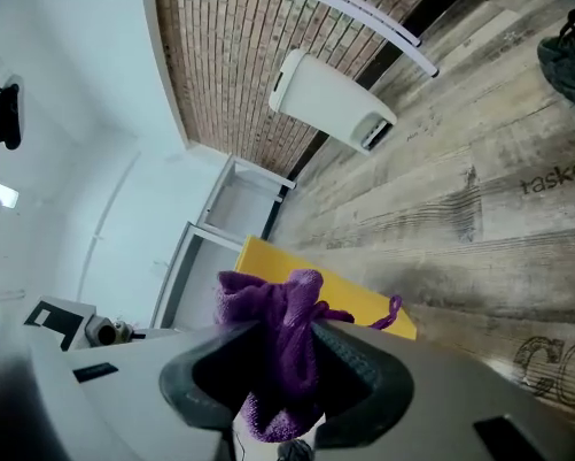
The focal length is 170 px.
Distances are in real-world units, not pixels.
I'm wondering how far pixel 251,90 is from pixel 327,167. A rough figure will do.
82 centimetres

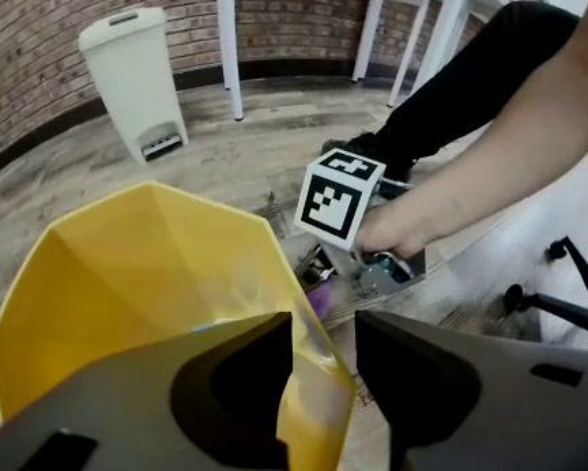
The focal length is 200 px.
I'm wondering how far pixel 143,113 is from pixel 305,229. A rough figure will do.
56 centimetres

